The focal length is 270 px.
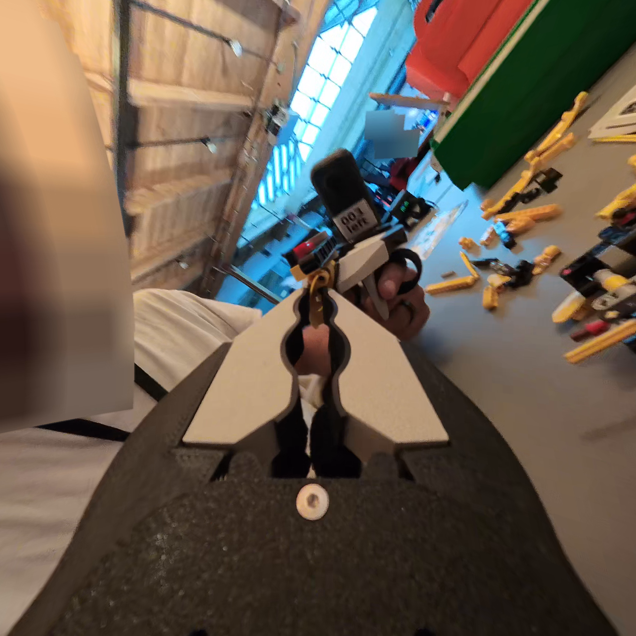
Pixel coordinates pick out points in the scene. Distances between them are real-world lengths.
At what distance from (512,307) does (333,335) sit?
17.7cm

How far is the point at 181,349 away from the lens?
360 mm

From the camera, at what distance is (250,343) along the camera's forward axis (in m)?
0.10

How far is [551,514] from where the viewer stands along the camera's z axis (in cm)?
11.2

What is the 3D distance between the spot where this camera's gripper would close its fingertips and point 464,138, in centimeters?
36.9

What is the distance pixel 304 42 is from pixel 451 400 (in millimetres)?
5963

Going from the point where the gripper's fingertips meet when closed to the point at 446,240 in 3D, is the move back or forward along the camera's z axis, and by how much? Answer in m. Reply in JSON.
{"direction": "forward", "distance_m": 0.274}

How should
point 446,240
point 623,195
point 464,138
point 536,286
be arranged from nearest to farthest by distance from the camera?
1. point 623,195
2. point 536,286
3. point 464,138
4. point 446,240

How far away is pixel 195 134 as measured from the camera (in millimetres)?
3924

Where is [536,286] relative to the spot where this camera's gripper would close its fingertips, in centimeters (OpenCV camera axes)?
(16.2, -0.8, 4.5)

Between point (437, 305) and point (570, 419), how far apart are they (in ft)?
0.65

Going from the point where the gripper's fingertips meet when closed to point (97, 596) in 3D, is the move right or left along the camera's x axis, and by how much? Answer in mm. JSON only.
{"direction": "left", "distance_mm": 32}

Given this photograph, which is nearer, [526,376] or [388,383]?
[388,383]

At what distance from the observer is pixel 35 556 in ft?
0.69

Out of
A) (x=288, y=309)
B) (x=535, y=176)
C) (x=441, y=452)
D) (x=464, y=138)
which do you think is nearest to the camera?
(x=441, y=452)

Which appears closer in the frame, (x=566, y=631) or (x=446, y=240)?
(x=566, y=631)

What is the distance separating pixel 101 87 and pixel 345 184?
3.29 meters

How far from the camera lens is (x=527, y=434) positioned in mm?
140

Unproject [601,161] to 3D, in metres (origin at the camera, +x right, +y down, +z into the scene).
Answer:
(0.232, -0.128, 0.218)

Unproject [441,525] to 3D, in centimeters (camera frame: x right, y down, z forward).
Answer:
(2.1, 3.6, 4.6)

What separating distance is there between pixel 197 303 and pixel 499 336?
0.41 m

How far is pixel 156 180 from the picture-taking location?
3.83 metres

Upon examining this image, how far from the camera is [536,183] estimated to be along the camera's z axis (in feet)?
0.95

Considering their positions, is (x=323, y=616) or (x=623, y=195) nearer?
(x=323, y=616)

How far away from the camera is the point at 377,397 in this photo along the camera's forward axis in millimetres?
74

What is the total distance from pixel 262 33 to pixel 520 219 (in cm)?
546.7

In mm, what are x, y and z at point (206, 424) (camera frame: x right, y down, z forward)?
(-28, 27, 68)
